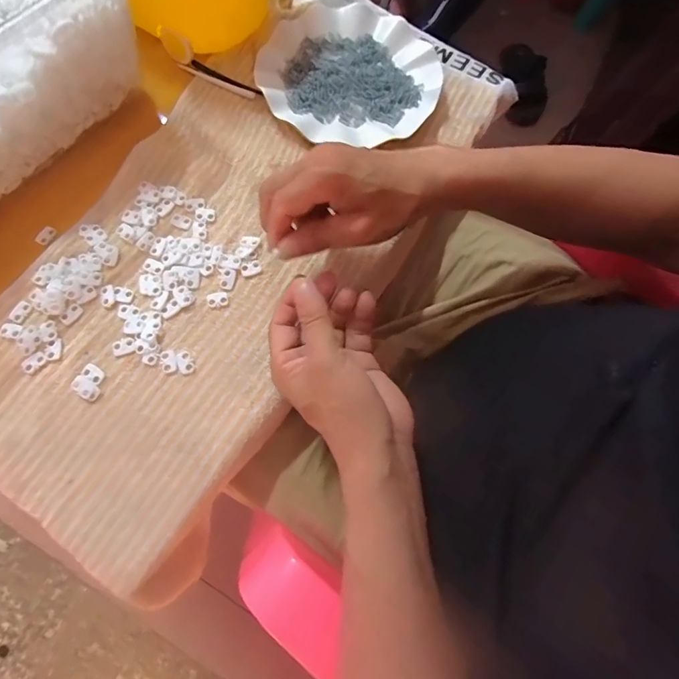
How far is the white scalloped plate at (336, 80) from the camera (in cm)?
44.3
